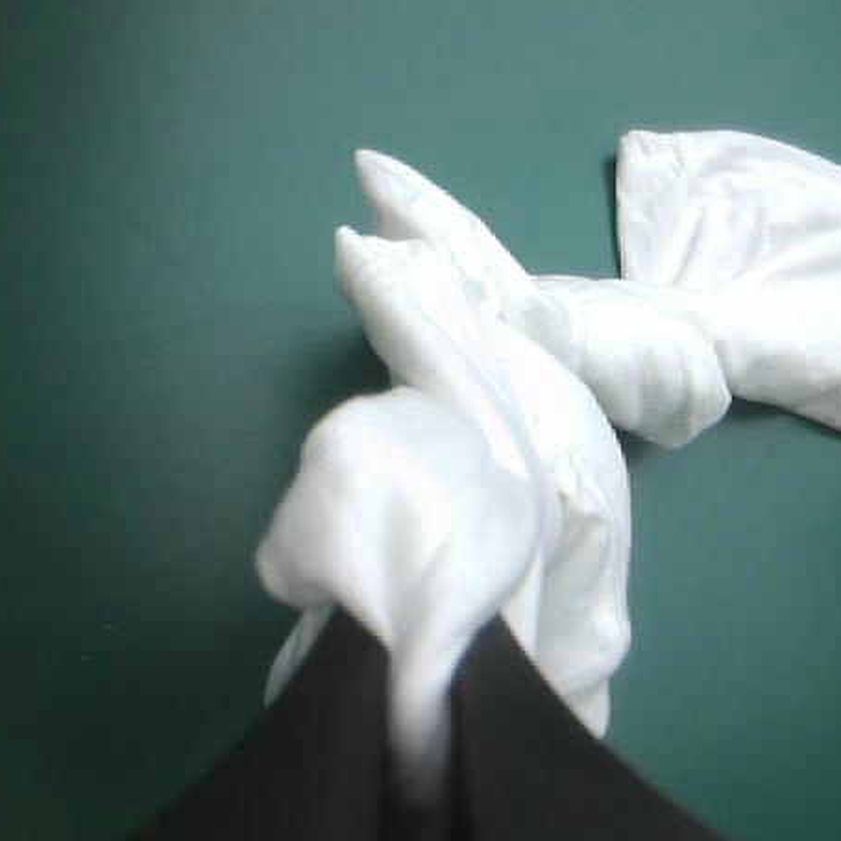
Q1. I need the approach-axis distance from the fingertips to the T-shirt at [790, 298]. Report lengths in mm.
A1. Roughly 304 mm

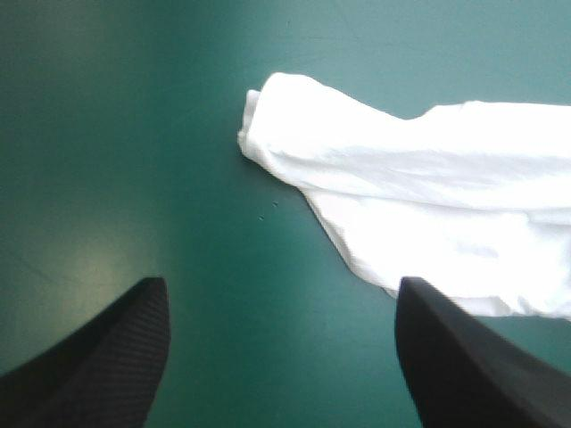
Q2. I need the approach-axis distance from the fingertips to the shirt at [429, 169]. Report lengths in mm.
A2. Roughly 165 mm

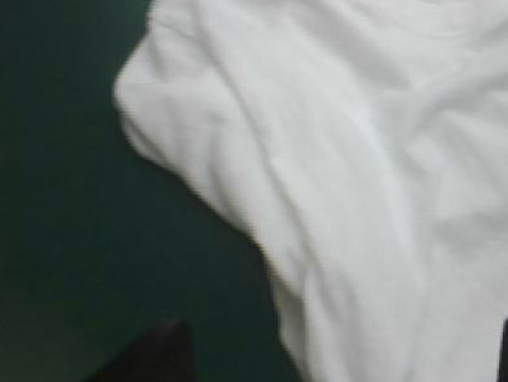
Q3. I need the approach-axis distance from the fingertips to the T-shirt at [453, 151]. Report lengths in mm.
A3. Roughly 239 mm

